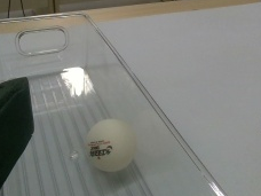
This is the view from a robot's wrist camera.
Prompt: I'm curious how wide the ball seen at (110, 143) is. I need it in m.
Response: 0.036 meters.

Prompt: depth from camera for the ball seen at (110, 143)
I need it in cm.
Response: 17.9 centimeters.

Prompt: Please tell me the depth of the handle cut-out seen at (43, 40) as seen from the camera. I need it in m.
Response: 0.275 meters.

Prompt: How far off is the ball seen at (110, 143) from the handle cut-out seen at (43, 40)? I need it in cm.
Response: 15.1 centimeters.

